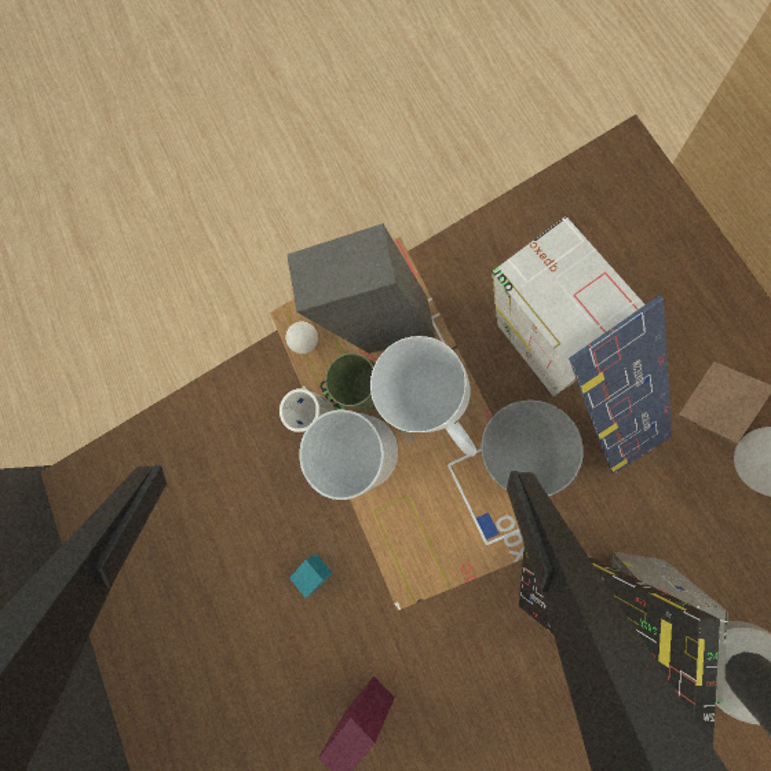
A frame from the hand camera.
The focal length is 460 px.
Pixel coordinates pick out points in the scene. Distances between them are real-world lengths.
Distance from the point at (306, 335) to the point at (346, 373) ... 0.075 metres
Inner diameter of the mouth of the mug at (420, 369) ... 0.095 metres
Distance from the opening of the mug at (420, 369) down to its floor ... 0.119 metres
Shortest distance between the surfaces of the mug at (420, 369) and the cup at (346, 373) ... 0.006 metres
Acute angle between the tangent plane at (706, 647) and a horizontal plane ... 28 degrees
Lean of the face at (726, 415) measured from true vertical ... 76 degrees
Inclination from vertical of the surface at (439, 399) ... 90 degrees
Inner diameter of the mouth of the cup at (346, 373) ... 0.058 metres
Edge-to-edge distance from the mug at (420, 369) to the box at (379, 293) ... 0.023 metres
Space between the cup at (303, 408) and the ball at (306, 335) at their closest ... 0.057 metres
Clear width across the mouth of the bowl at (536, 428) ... 0.102 metres
